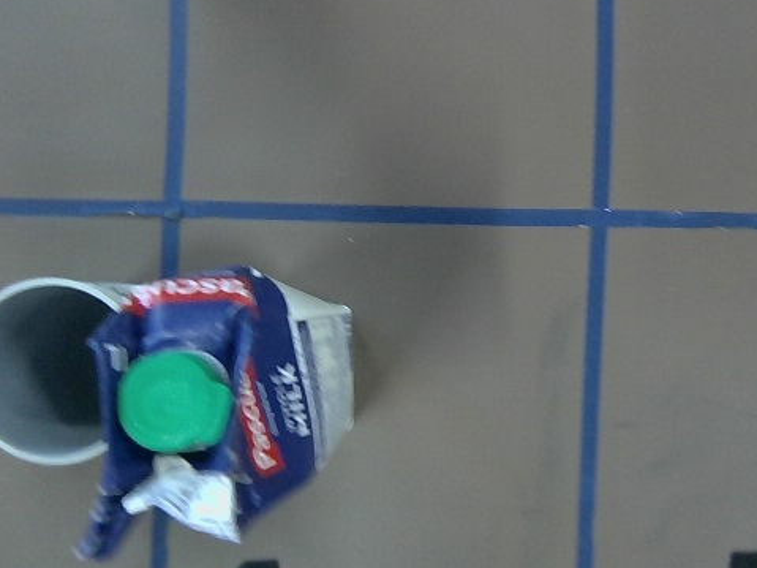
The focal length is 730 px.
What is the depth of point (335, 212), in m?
0.417
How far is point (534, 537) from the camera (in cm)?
42.3
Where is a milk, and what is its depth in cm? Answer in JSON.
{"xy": [222, 408], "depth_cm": 22.3}
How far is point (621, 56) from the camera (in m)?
0.418
